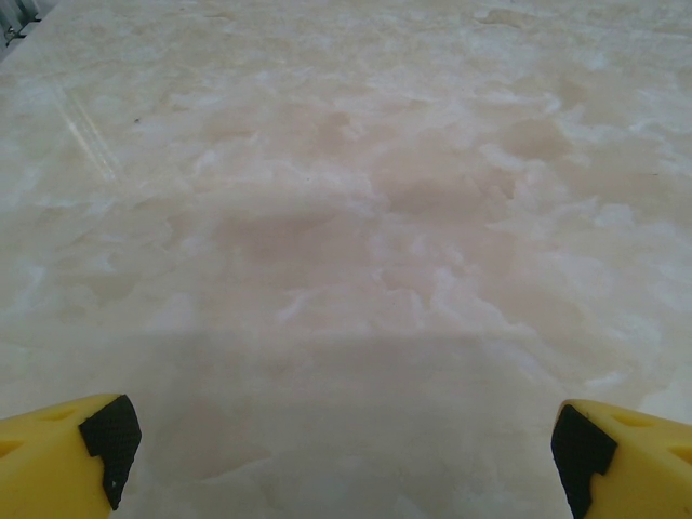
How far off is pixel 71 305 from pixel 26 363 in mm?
27

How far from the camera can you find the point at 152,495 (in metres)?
0.134

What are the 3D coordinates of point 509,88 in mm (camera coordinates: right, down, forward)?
(106, -108, 261)

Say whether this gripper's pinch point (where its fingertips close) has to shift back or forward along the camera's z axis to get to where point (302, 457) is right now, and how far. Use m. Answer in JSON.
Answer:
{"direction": "forward", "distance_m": 0.046}

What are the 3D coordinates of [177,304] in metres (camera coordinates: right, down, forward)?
(-0.067, 0.017, 0.176)

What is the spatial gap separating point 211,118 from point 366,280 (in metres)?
0.147

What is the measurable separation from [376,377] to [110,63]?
0.290 m

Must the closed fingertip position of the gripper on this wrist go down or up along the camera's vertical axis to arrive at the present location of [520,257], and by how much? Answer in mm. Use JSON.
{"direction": "up", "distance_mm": 37}

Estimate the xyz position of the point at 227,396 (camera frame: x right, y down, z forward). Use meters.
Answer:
(-0.040, 0.048, 0.153)

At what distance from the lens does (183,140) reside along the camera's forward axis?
24.1cm

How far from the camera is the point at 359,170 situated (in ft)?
0.726

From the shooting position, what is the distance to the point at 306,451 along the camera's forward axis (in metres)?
0.141

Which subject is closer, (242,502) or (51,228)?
(242,502)

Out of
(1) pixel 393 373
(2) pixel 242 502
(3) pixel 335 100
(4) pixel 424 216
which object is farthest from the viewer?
(3) pixel 335 100

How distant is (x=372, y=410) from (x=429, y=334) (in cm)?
3.7

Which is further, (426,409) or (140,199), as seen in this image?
(140,199)

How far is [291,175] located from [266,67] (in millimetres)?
111

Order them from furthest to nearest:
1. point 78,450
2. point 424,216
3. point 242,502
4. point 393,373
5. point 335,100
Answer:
point 335,100
point 424,216
point 393,373
point 242,502
point 78,450

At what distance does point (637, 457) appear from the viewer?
68 millimetres

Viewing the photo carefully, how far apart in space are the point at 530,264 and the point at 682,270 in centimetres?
6.3

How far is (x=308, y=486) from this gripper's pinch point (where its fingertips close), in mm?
56

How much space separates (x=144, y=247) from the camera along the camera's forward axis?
0.196m

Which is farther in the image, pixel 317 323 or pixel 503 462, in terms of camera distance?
pixel 317 323

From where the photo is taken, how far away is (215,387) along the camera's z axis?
0.155 m

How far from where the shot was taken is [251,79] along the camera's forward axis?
10.90 inches

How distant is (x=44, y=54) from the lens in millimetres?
308

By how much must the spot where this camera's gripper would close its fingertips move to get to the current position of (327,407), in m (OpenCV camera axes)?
(-0.005, 0.016, 0.055)
